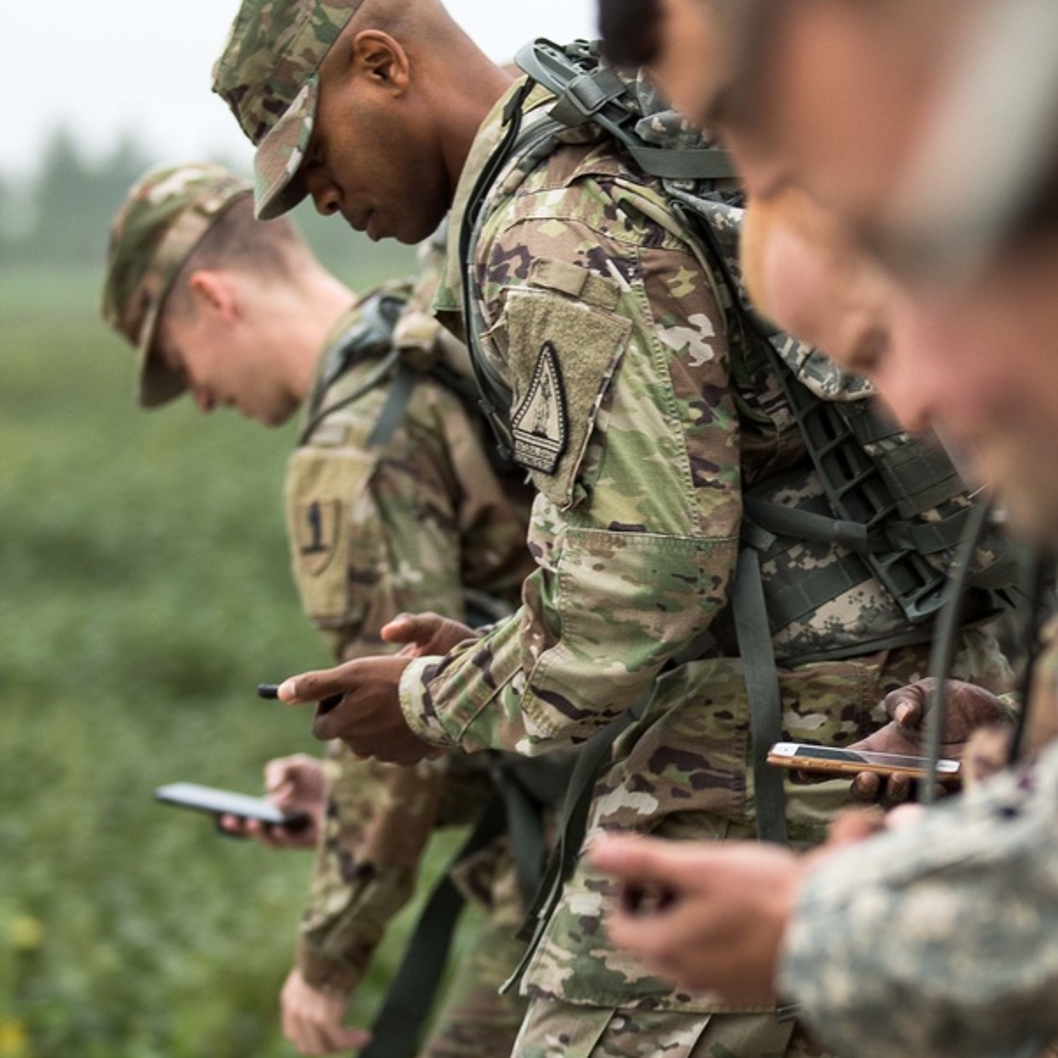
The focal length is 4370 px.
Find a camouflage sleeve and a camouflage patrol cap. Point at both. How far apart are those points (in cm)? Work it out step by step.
Camouflage sleeve: pixel (351, 600), depth ≈ 479.1 cm
Camouflage patrol cap: pixel (293, 42), depth ≈ 440.8 cm
Gap in the image plane ≈ 56.8 cm
Depth gap = 479.1 - 440.8 = 38.3 cm
Total distance = √(gap in the image plane² + depth gap²) = √(56.8² + 38.3²) = 68.5 cm
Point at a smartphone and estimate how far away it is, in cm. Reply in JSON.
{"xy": [853, 762], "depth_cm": 351.5}
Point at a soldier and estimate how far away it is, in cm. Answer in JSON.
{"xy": [378, 825], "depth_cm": 490.8}
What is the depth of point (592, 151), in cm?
406.1
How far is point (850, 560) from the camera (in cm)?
412.2
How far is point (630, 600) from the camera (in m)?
3.983
